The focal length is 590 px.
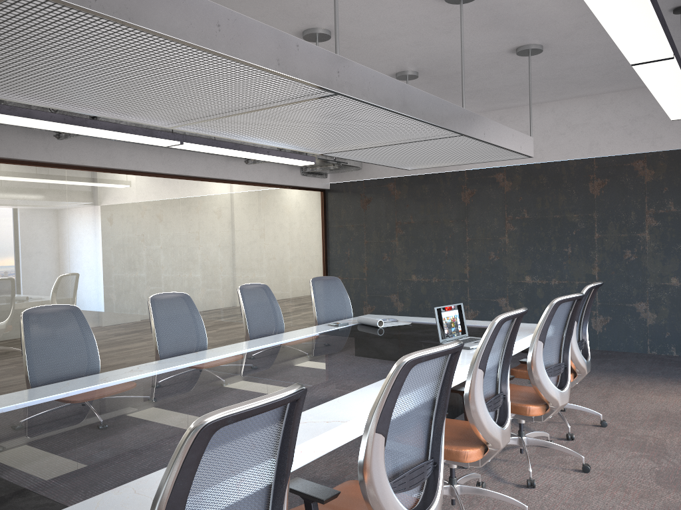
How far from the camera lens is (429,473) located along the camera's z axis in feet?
7.30

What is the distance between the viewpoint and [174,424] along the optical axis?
2.59m

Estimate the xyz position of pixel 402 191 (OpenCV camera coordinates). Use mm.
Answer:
(989, -1010, 9378)

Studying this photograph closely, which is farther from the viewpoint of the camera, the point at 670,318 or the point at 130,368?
the point at 670,318

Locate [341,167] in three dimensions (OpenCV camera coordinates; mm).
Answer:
(15, -1362, 9118)

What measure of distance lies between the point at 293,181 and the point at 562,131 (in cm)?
404

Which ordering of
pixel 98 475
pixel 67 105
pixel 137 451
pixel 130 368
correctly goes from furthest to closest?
pixel 130 368 > pixel 67 105 > pixel 137 451 > pixel 98 475

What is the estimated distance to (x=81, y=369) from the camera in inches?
151

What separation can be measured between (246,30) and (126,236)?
507cm

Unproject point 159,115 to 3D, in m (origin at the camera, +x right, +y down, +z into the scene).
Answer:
(-1.08, -0.84, 3.52)

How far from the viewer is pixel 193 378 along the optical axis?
11.4ft

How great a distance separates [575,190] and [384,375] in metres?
5.55

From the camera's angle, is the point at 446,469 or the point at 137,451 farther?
the point at 446,469

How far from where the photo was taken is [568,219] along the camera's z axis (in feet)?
26.1

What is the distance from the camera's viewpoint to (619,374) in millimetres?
6383

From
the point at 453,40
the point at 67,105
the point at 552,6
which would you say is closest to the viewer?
the point at 67,105

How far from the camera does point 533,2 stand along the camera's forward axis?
4.59m

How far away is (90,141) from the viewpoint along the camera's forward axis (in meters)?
6.50

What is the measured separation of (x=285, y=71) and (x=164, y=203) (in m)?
5.19

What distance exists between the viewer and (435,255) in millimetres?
9094

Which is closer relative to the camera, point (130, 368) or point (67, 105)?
point (67, 105)

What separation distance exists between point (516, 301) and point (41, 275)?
607cm

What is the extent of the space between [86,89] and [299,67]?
1071mm
